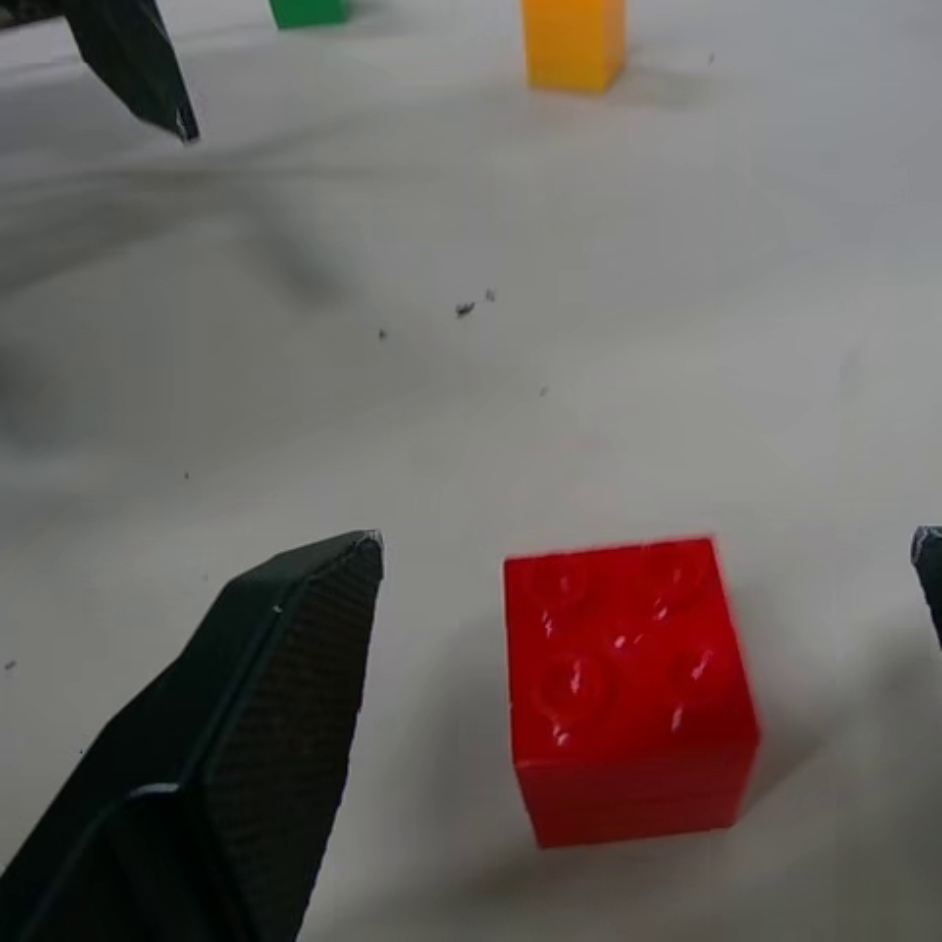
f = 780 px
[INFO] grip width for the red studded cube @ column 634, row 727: 28 mm
